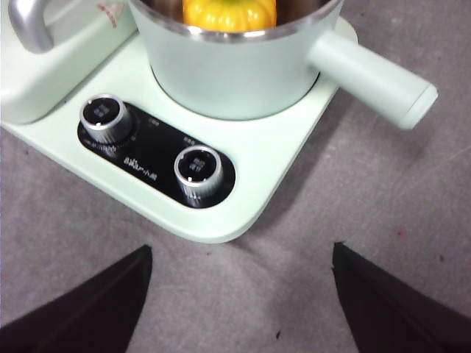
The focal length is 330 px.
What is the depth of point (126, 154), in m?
0.255
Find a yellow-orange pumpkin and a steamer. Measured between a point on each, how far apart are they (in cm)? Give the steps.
Yellow-orange pumpkin: pixel (229, 13), depth ~ 25.6 cm
Steamer: pixel (243, 73), depth ~ 22.2 cm
Offset across the image ~ 5.7 cm
Depth offset = 25.6 - 22.2 = 3.4 cm
Straight-line distance = sqrt(offset across the image**2 + depth offset**2) = sqrt(5.7**2 + 3.4**2) = 6.6 cm
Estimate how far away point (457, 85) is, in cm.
35.9
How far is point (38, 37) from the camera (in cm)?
24.5
